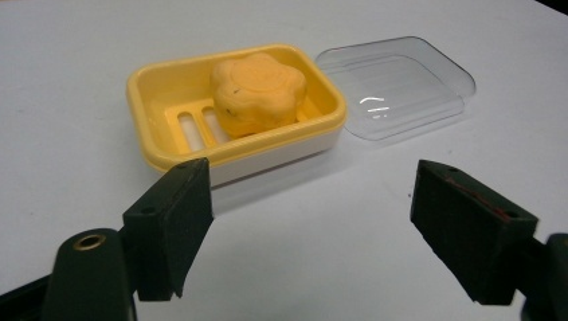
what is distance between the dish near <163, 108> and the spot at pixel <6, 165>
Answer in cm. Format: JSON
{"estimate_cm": 9.8}
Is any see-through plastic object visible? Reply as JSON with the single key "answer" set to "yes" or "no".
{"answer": "yes"}
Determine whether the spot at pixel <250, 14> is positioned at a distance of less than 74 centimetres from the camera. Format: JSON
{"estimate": true}
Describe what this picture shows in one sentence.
A yellow and white soap dish holding a flower-shaped orange-yellow soap sits on a pale surface beside a clear plastic lid, with two dark gripper fingers in the foreground.
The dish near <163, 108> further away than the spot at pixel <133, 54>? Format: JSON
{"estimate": false}
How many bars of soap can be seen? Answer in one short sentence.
There is one bar of soap.
